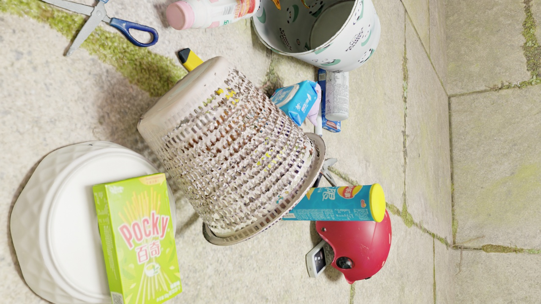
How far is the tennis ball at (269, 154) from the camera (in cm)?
74.2
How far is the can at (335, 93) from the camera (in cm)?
97.6
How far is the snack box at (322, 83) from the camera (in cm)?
103.2
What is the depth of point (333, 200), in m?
0.735
